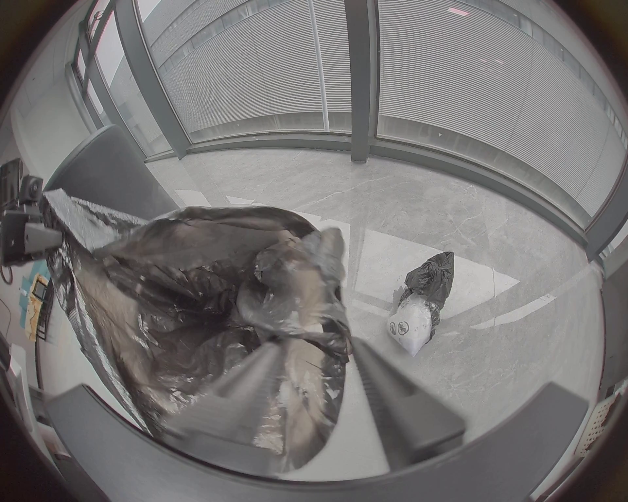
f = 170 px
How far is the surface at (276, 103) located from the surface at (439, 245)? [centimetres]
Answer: It's about 89.7 cm.
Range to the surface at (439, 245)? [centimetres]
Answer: The camera is 38.8 cm from the surface at (439, 245).
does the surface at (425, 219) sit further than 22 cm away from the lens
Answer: yes
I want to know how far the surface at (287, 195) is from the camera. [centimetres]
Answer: Looks like 54.7 cm.
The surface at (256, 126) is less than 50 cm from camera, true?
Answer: no
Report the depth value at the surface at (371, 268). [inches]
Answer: Estimated at 15.2 in.
